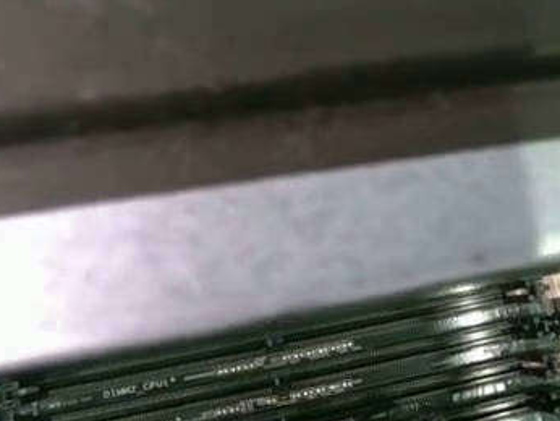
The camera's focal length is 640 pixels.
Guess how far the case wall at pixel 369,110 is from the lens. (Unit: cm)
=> Estimated at 3 cm.
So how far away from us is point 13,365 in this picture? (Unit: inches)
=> The depth is 1 in.
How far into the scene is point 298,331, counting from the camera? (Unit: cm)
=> Maybe 18 cm.
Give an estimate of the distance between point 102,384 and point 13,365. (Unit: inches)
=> approx 6 in
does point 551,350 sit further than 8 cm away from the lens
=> yes
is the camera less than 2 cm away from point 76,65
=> no
